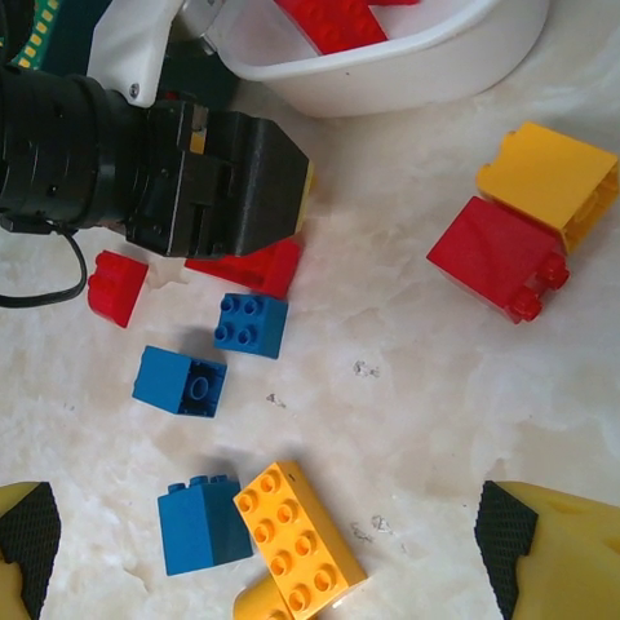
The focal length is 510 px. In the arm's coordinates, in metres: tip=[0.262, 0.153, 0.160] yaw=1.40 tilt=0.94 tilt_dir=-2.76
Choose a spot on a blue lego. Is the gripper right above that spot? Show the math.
Blue lego: pixel (202, 523)
Spot straight below the gripper: (476, 489)
Offset right in the picture ≈ -0.121 m
Offset up in the picture ≈ -0.016 m
Picture right, in the arm's axes = (cos(yaw), sin(yaw)) = (cos(1.40), sin(1.40)) = (0.170, 0.985)
Picture up, in the arm's axes = (-sin(yaw), cos(yaw)) = (-0.985, 0.170)
Move = offset right × picture right + offset up × picture up = -0.121 × (0.170, 0.985) + (-0.016) × (-0.985, 0.170) = (-0.005, -0.122) m
Target = tip + move = (0.262, 0.153) + (-0.005, -0.122) = (0.257, 0.031) m
Distance to move = √((-0.005)² + (-0.122)²) = 0.122 m
Lined up (within 0.02 m)? 0.122 ≥ 0.02, so no
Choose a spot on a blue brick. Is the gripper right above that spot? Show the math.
Blue brick: pixel (253, 319)
Spot straight below the gripper: (476, 489)
Offset right in the picture ≈ -0.098 m
Offset up in the picture ≈ 0.086 m
Picture right, in the arm's axes = (cos(yaw), sin(yaw)) = (cos(1.40), sin(1.40)) = (0.170, 0.985)
Picture up, in the arm's axes = (-sin(yaw), cos(yaw)) = (-0.985, 0.170)
Move = offset right × picture right + offset up × picture up = -0.098 × (0.170, 0.985) + 0.086 × (-0.985, 0.170) = (-0.101, -0.082) m
Target = tip + move = (0.262, 0.153) + (-0.101, -0.082) = (0.161, 0.071) m
Distance to move = √((-0.101)² + (-0.082)²) = 0.130 m
Lined up (within 0.02 m)? 0.130 ≥ 0.02, so no
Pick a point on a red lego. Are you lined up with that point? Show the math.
Red lego: pixel (496, 252)
Spot straight below the gripper: (476, 489)
Offset right in the picture ≈ 0.026 m
Offset up in the picture ≈ 0.088 m
Picture right, in the arm's axes = (cos(yaw), sin(yaw)) = (cos(1.40), sin(1.40)) = (0.170, 0.985)
Picture up, in the arm's axes = (-sin(yaw), cos(yaw)) = (-0.985, 0.170)
Move = offset right × picture right + offset up × picture up = 0.026 × (0.170, 0.985) + 0.088 × (-0.985, 0.170) = (-0.082, 0.041) m
Target = tip + move = (0.262, 0.153) + (-0.082, 0.041) = (0.180, 0.194) m
Distance to move = √((-0.082)² + 0.041²) = 0.092 m
Lined up (within 0.02 m)? 0.092 ≥ 0.02, so no
